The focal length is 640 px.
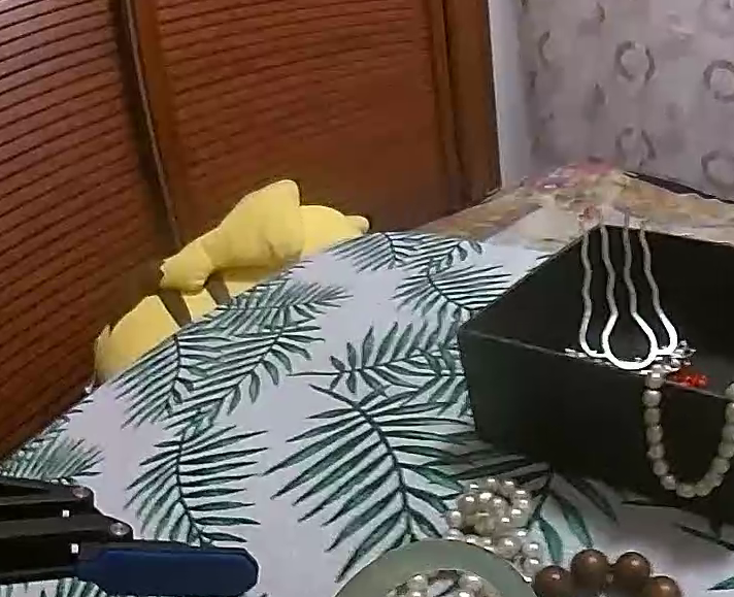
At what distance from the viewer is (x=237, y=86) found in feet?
3.505

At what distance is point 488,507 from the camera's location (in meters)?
0.213

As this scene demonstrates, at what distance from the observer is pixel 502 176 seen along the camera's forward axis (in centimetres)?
259.0

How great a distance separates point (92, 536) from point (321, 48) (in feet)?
3.737

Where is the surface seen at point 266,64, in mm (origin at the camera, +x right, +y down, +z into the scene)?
(-200, -431, 1103)

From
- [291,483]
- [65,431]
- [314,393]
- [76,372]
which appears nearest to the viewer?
[291,483]

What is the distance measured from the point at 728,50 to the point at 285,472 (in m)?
2.066

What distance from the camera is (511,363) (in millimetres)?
233

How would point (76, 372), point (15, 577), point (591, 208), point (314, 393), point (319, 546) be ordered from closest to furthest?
point (15, 577)
point (319, 546)
point (314, 393)
point (76, 372)
point (591, 208)

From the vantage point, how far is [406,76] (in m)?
1.354

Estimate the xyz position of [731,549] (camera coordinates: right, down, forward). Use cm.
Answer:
(12.5, 8.4, 18.1)

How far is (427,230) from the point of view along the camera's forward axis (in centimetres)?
128.9

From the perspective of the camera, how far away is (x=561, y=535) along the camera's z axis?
21.0 centimetres

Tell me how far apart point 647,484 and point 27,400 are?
3.162ft

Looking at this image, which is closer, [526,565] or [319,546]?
[526,565]

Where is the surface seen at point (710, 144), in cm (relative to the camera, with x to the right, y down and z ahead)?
(110.1, -58.3, 189.9)

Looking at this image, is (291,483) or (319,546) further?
(291,483)

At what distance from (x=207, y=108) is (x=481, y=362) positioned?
36.54 inches

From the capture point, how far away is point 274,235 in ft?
2.614

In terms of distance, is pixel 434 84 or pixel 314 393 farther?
pixel 434 84

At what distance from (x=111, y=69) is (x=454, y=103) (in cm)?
81.5

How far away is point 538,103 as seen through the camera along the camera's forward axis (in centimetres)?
233.2

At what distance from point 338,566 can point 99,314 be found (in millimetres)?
890
